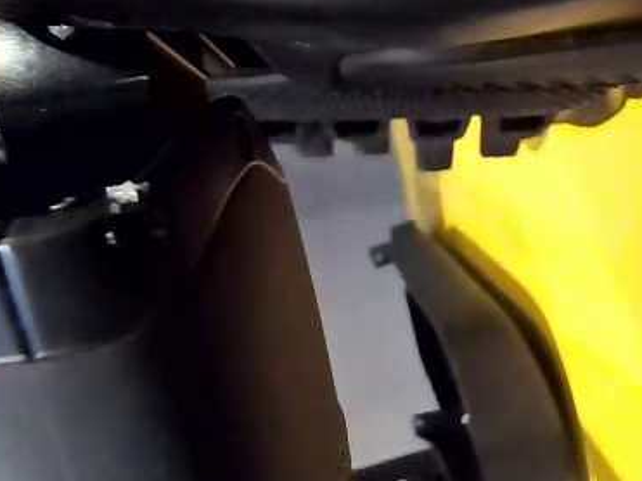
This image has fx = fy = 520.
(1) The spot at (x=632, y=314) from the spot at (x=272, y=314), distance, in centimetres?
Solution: Approximately 13.1 cm.
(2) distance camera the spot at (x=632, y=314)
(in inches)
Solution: Approximately 6.1 in.
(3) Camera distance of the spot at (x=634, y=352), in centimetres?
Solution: Approximately 15.9 cm.
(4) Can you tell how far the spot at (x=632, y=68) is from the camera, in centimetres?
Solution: Approximately 6.0 cm.
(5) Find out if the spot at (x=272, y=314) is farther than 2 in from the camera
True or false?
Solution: True.
